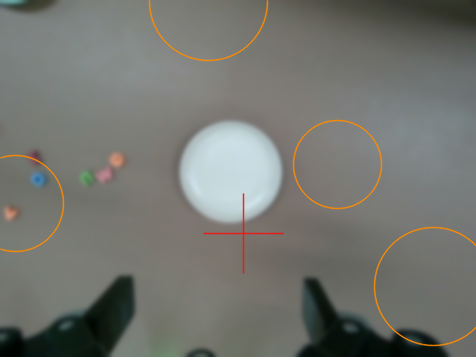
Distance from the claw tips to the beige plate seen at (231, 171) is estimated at 42.6 cm.
